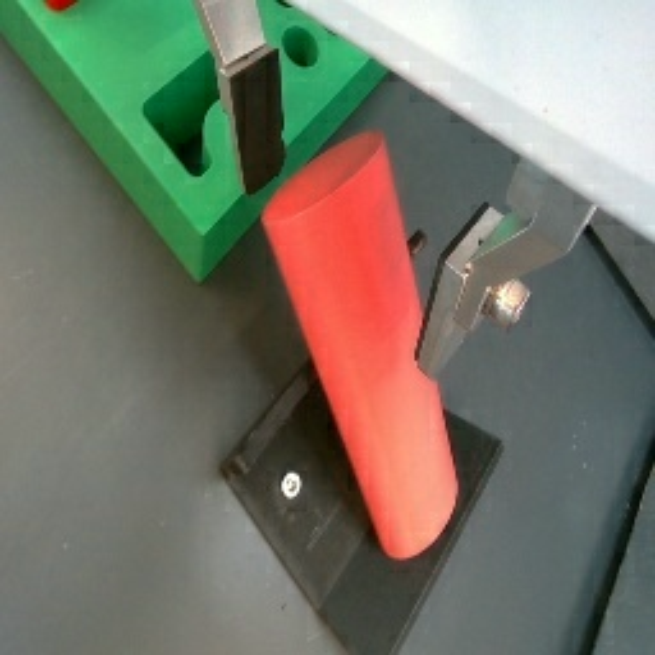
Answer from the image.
What's the depth of the surface at (24, 385) in this frame? Answer in a sentence.

Relative to the camera, the surface at (24, 385) sits at a depth of 7.6 inches.

I want the depth gap: how far behind the surface at (136, 144) is the surface at (131, 216)? Answer in a sentence.

Along the optical axis, the surface at (131, 216) is offset behind the surface at (136, 144) by 1.7 inches.

quick q: the surface at (113, 505) under 3 inches from the cam?

no

Tell me the distance from the camera to the surface at (44, 354). Answer in a sentence.

The surface at (44, 354) appears at a camera distance of 7.8 inches.

Measure the surface at (136, 144) to the surface at (131, 216), straight line. Answer in a sentence.

The distance separating the surface at (136, 144) and the surface at (131, 216) is roughly 2.0 inches.

So how far away from us is the surface at (67, 456) in this picture? Answer in a sentence.

The camera depth at the surface at (67, 456) is 7.6 inches.

I want to know how far the surface at (62, 292) is from the camera. Answer in a sentence.

The camera sees the surface at (62, 292) at a depth of 8.2 inches.

What is the true 3D distance from the surface at (67, 456) to the surface at (113, 505)? Answer in a sentence.

The direct distance between the surface at (67, 456) and the surface at (113, 505) works out to 1.1 inches.

